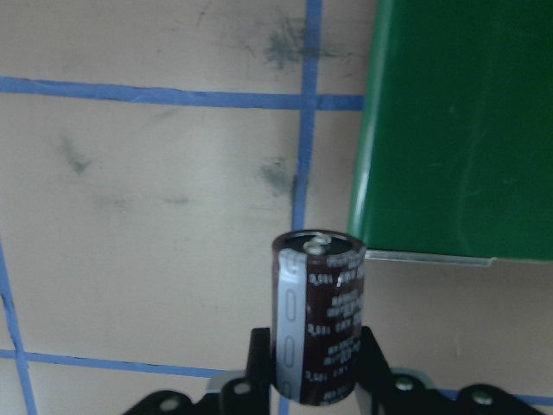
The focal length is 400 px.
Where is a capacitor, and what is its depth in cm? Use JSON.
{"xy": [317, 264], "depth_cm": 12.0}
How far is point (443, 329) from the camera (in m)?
0.324
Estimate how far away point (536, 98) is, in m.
0.197
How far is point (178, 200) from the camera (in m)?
0.299
